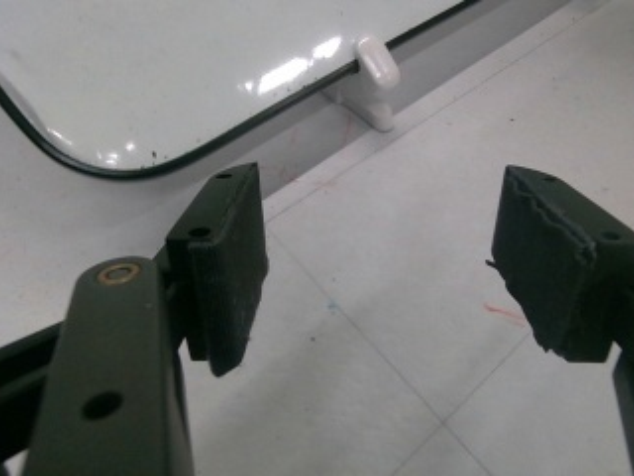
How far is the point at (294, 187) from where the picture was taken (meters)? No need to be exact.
Looks like 0.17 meters.
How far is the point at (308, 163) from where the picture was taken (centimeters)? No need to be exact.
It's 18 centimeters away.
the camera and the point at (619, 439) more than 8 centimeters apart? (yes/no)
yes
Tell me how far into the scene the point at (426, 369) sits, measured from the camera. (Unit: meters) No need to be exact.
Depth: 0.13 meters.
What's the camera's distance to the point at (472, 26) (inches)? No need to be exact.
The depth is 9 inches.
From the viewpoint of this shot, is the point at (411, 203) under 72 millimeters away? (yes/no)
no
